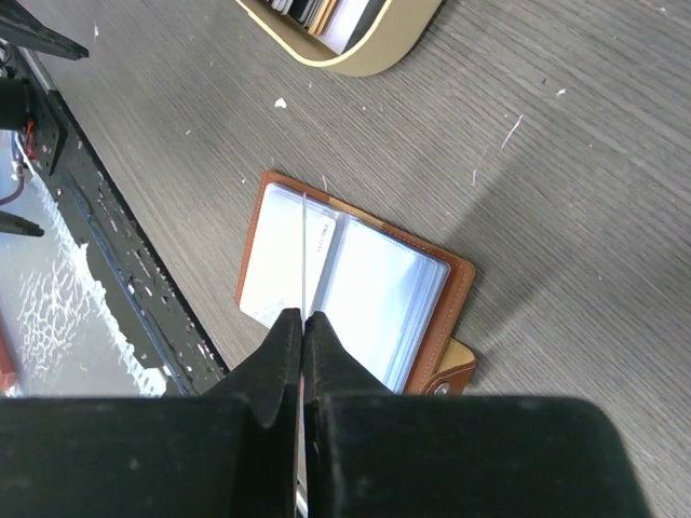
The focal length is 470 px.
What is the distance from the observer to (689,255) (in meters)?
0.187

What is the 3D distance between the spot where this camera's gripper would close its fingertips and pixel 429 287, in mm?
109

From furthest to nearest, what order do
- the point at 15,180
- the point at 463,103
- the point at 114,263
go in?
the point at 15,180
the point at 114,263
the point at 463,103

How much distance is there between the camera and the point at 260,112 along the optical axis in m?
0.320

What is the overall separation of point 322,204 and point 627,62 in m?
0.161

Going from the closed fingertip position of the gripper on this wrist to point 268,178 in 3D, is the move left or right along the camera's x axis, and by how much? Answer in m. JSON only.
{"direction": "left", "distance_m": 0.038}

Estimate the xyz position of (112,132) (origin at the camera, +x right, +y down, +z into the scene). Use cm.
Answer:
(-23.2, -12.7, 45.0)

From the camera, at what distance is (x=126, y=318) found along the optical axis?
0.460m

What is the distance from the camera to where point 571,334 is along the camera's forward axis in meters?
0.214

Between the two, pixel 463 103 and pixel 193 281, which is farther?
pixel 193 281

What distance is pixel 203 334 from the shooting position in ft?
1.288

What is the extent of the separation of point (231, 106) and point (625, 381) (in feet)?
0.956

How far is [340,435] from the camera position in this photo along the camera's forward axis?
34 mm

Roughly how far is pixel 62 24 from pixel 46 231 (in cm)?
24.7

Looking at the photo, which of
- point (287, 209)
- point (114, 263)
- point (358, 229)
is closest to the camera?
point (358, 229)

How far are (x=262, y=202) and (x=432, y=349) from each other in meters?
0.145

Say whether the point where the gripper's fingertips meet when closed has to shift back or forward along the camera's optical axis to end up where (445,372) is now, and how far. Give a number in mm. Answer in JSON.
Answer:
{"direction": "forward", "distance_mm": 84}

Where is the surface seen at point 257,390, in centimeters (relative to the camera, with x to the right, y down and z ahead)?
(-1.6, 2.3, 8.2)

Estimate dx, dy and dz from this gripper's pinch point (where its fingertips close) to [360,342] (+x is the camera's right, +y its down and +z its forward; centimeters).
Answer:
(2.2, 2.9, 12.3)

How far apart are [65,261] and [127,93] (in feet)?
0.785

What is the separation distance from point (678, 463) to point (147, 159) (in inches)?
16.58

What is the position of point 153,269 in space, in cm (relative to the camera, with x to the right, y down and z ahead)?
(-18.0, 1.0, 42.6)

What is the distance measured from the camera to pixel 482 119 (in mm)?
229

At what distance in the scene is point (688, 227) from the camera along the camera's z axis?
0.610ft

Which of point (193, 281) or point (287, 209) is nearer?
point (287, 209)

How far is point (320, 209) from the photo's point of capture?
281mm

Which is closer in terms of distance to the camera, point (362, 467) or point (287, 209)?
point (362, 467)
